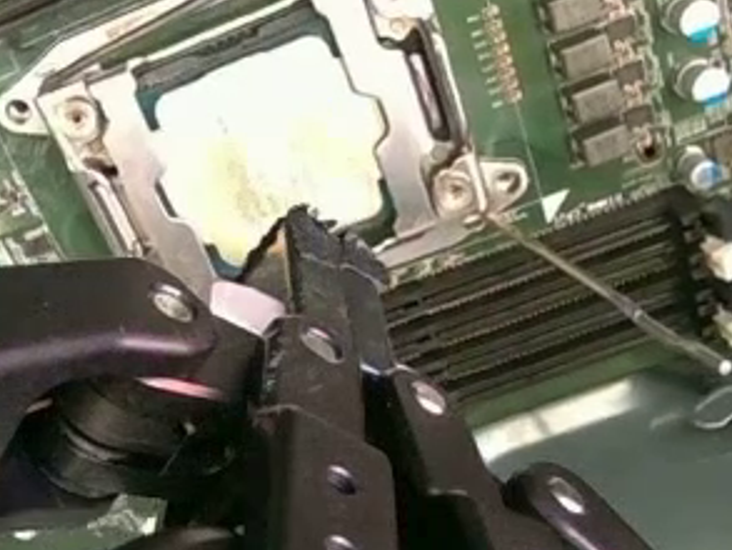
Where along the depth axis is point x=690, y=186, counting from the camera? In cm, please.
23.1 cm
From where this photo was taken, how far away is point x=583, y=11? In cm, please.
21.0 cm
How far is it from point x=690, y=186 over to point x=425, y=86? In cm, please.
6.5 cm
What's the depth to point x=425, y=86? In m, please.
0.214 m
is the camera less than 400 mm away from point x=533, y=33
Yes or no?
Yes
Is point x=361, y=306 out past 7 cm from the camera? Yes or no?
Yes
